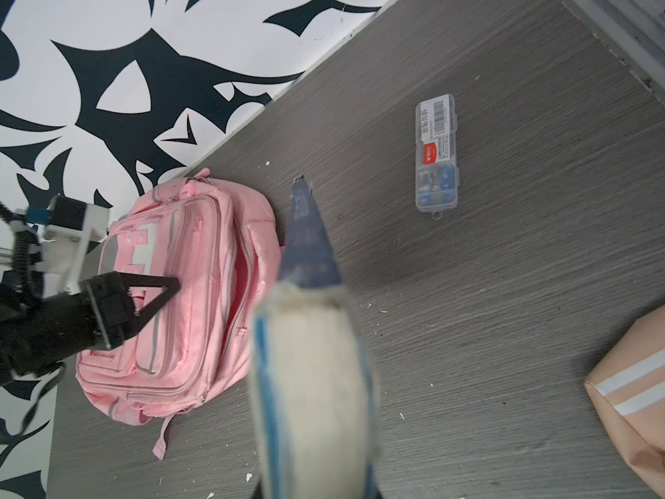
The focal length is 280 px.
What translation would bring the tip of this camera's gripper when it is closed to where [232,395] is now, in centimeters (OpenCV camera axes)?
(-13.7, 14.3, 29.5)

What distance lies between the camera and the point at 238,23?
41.8 centimetres

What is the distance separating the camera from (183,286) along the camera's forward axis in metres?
0.37

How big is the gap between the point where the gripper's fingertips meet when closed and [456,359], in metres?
0.23

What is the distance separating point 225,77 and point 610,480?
63.8cm

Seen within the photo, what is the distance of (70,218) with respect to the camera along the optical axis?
272mm

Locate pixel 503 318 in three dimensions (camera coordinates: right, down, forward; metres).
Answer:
(0.156, 0.060, 0.265)

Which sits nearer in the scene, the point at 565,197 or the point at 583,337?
the point at 583,337

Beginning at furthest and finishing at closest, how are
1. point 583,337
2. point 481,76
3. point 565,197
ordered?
point 481,76 → point 565,197 → point 583,337

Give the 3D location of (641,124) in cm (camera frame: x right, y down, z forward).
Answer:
(26.2, -9.9, 25.4)

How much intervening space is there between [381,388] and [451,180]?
0.715 ft

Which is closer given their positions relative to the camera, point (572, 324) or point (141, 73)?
point (572, 324)

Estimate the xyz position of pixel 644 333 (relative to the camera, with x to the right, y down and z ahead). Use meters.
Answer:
(0.224, 0.057, 0.215)

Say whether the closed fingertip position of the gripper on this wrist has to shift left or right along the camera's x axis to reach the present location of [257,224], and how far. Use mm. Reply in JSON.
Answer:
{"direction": "left", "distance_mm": 98}

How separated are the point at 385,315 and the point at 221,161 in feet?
1.36

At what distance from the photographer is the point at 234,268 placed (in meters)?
0.37

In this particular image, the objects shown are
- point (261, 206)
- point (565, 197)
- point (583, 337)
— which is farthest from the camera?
point (261, 206)

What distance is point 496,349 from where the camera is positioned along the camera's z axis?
26.2cm

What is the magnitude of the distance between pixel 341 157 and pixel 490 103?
0.18m

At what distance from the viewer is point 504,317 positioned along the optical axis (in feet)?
0.87

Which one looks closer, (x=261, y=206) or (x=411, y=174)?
(x=411, y=174)

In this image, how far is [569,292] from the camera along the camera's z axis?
0.25 meters

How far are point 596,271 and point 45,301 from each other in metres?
0.49

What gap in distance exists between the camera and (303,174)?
42.2cm

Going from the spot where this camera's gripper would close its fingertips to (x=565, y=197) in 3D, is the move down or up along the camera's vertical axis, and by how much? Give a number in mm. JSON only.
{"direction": "up", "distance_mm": 95}

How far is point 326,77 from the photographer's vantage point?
17.68 inches

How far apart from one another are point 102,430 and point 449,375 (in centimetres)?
64.5
